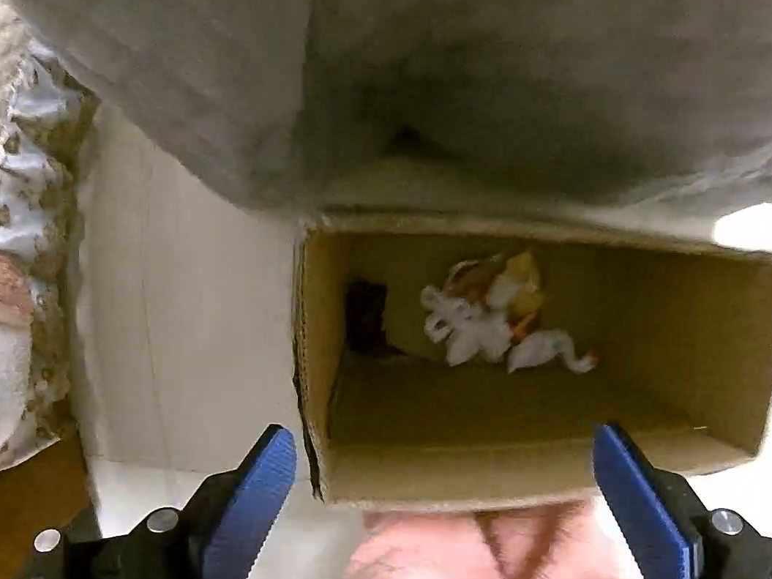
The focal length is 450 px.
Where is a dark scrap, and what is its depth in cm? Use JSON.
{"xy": [367, 309], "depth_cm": 56.0}
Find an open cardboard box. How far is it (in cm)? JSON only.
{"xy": [700, 339], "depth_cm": 41.9}
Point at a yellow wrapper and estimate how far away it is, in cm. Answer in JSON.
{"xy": [527, 275], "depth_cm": 58.5}
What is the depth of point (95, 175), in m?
0.509
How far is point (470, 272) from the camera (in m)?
0.579
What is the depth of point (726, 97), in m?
0.203
